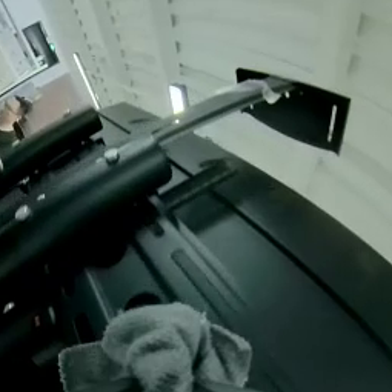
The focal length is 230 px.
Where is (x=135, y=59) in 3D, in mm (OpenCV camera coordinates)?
(-810, -2027, 3265)

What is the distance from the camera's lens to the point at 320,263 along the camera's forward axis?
0.257m

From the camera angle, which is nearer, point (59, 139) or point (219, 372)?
point (219, 372)

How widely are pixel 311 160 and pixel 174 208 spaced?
1.695 m

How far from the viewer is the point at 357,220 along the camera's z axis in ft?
5.246

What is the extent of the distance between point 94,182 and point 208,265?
117 mm

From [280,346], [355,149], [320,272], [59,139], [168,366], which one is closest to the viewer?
[168,366]

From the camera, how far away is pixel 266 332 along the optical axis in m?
0.195

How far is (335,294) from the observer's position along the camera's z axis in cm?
22.4

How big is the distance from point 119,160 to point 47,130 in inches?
8.70

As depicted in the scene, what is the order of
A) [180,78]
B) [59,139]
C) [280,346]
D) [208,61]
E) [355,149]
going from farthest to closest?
[180,78]
[208,61]
[355,149]
[59,139]
[280,346]

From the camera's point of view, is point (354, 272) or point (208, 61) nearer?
point (354, 272)

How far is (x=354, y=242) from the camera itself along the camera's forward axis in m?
0.288

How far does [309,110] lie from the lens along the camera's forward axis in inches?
16.48

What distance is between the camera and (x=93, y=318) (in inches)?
5.56

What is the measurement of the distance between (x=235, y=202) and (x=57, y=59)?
5512 mm

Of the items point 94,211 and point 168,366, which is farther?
point 94,211

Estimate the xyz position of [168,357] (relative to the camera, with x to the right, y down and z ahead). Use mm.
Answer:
(-10, 65, 79)

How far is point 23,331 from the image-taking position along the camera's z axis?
0.190 metres

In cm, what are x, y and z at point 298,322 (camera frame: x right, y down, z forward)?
(10.7, 12.0, 20.2)

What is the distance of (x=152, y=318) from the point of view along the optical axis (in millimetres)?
92

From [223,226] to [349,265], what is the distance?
168mm

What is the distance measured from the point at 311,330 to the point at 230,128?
7.957ft
